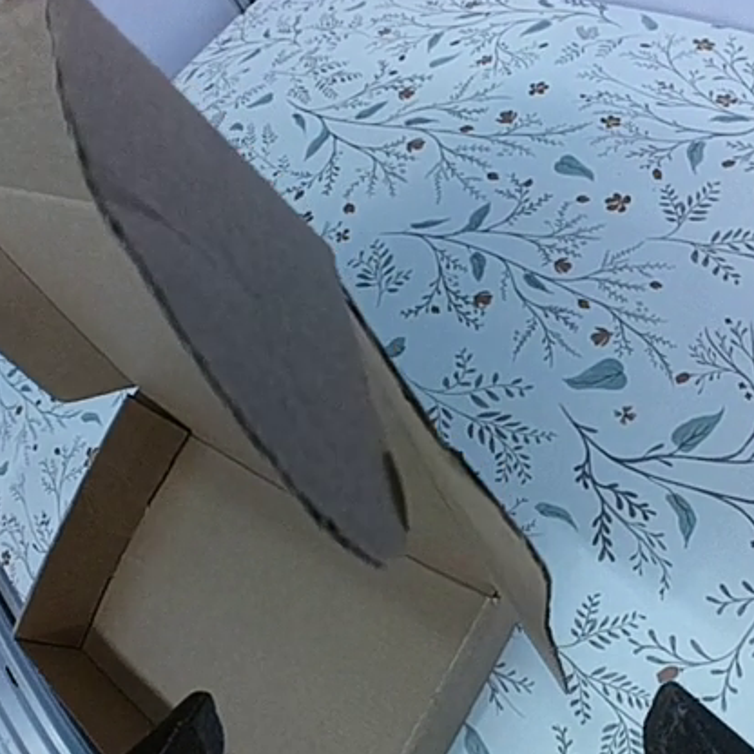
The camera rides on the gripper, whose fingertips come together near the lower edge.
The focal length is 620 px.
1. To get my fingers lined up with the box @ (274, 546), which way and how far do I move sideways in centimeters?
Roughly 8.8 centimeters left.
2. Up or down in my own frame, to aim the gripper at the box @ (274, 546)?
Go down.
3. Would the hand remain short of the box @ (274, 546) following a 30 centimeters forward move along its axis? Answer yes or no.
No
